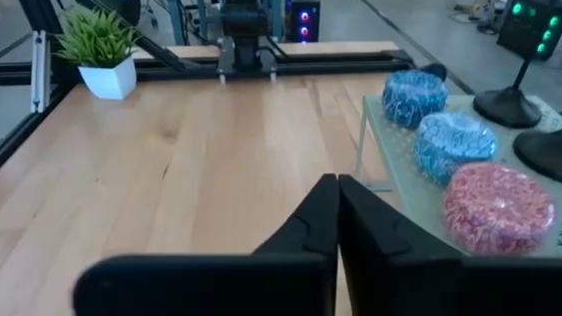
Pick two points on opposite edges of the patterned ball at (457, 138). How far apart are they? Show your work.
True span: about 6.3 cm
Endpoints: (417, 160), (483, 124)
Span in the image = sqrt((483 - 417)^2 + (160 - 124)^2) = 75 px
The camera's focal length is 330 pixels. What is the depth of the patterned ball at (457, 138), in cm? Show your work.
Distance = focal length * true span / span in the image = 330 * 6.3 / 75 = 27.7 cm
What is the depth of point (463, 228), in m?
0.206
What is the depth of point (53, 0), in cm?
57.6
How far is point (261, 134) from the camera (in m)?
0.540
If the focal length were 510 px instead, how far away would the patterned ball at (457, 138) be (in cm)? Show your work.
Distance = focal length * true span / span in the image = 510 * 6.3 / 75 = 42.8 cm
